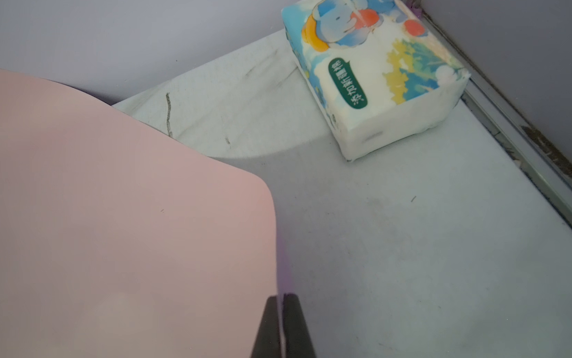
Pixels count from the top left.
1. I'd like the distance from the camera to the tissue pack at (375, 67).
about 15.7 centimeters
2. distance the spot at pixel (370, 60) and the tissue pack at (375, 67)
about 0.6 centimeters
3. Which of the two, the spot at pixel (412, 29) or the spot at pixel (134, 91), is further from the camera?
the spot at pixel (134, 91)
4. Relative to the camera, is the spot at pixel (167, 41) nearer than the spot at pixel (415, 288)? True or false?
false
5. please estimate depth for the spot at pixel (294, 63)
about 26.2 centimeters
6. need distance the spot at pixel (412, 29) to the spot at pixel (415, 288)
about 16.8 centimeters
